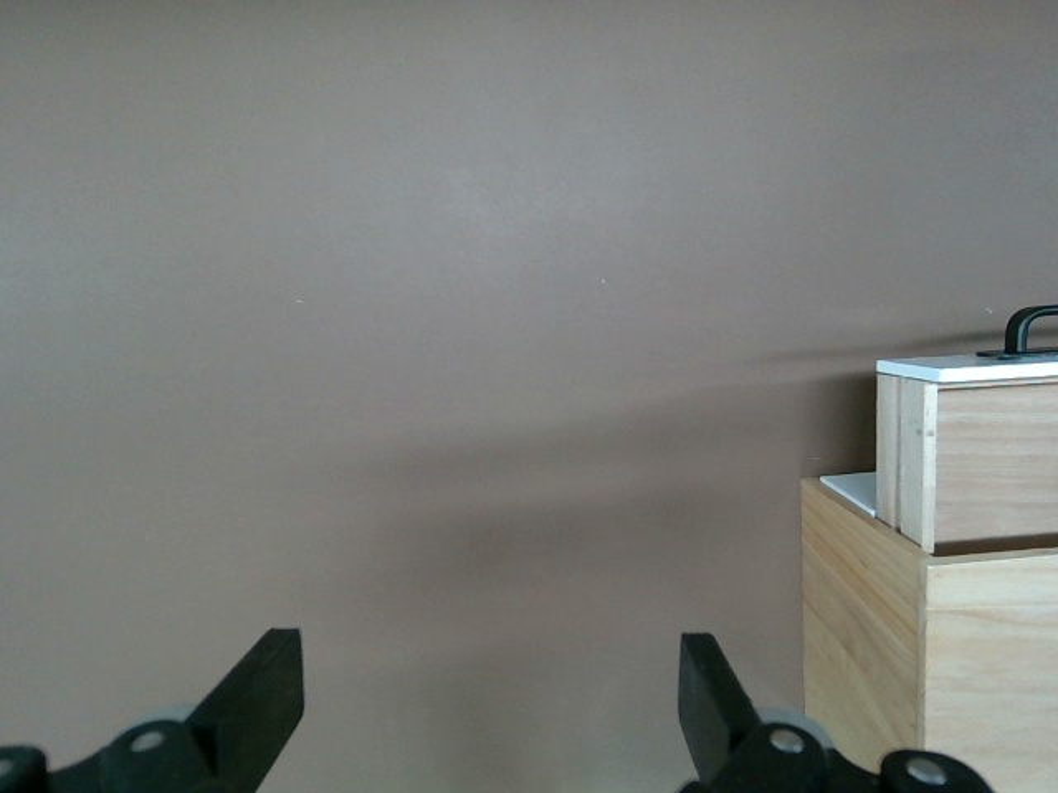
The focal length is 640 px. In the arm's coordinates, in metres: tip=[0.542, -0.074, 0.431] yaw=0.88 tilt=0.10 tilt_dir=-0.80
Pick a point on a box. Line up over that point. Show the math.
Box: at (967, 425)
Going straight down, the gripper lands at: (528, 380)
Gap right in the image ≈ 0.298 m
Gap up in the image ≈ -0.008 m
Image right, in the arm's axes = (cos(yaw), sin(yaw)) = (cos(0.88), sin(0.88)) = (0.637, 0.771)
Image up, in the arm's axes = (-sin(yaw), cos(yaw)) = (-0.771, 0.637)
Move = gap right * image right + gap up * image up = 0.298 * (0.637, 0.771) + (-0.008) * (-0.771, 0.637) = (0.196, 0.225) m
Target = tip + move = (0.542, -0.074) + (0.196, 0.225) = (0.738, 0.151) m
Length of the move = sqrt(0.196^2 + 0.225^2) = 0.298 m
Lined up to begin with (within 0.02 m)? 0.298 >= 0.02, so no
